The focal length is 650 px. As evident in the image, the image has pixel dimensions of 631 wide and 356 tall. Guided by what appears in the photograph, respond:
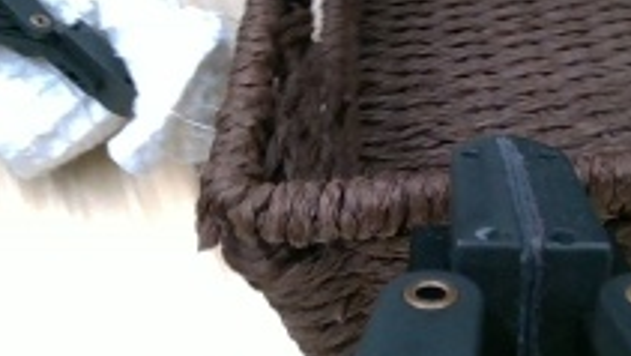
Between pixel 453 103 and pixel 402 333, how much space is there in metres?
0.226

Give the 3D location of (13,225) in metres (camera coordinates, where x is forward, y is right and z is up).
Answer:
(0.301, -0.123, -0.019)

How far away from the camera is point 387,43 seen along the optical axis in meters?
0.313

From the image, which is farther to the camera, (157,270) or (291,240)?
(157,270)

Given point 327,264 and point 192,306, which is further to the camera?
point 192,306

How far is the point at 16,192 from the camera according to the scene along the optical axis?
1.031 feet

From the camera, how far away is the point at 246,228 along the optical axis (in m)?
0.130

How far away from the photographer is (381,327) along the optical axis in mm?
66

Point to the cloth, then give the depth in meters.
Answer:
[165, 52], 0.252 meters

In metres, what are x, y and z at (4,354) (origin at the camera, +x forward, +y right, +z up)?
(0.259, -0.108, -0.062)

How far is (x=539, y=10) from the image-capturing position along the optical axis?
30.2cm

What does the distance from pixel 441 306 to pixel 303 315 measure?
0.301ft

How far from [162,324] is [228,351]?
0.096 ft

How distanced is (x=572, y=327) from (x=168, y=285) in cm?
20.6

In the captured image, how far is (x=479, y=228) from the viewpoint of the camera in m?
0.077

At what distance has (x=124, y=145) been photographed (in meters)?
0.257

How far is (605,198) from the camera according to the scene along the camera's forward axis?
0.104 meters

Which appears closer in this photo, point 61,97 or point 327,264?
point 327,264
